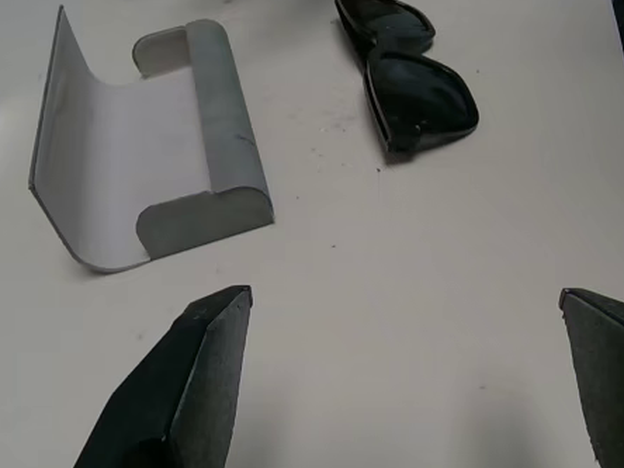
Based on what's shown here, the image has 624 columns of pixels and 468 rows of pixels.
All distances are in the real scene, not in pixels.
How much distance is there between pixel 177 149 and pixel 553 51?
0.199 meters

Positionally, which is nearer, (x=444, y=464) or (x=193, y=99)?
(x=444, y=464)

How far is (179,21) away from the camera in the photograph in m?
0.382

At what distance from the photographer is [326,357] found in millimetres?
192

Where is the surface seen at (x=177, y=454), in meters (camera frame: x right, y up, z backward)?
(-0.019, -0.031, -0.078)

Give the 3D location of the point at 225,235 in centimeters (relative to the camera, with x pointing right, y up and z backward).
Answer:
(-3.7, -0.1, -23.9)

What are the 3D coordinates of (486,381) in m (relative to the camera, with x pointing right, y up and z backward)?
(0.057, -0.048, -0.173)

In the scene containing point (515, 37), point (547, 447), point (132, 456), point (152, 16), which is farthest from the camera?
point (152, 16)

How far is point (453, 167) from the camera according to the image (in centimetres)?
23.8

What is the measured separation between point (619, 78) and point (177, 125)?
0.222 metres

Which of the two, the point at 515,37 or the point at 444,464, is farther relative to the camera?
the point at 515,37

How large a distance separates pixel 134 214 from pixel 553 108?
19.9 centimetres

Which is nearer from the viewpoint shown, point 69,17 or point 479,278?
point 479,278

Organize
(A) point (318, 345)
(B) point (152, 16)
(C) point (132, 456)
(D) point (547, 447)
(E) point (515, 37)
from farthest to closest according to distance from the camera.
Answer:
(B) point (152, 16), (E) point (515, 37), (A) point (318, 345), (D) point (547, 447), (C) point (132, 456)

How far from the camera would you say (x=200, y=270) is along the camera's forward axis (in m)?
0.232

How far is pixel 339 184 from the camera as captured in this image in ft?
0.808

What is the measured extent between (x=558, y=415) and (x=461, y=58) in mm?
198

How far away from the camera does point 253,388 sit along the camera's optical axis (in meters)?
0.190

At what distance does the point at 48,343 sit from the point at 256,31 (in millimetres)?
226

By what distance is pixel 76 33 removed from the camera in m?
0.402

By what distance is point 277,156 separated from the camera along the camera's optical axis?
0.268 metres

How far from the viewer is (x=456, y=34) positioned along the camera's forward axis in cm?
30.6

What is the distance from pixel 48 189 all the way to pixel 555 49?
24.8cm
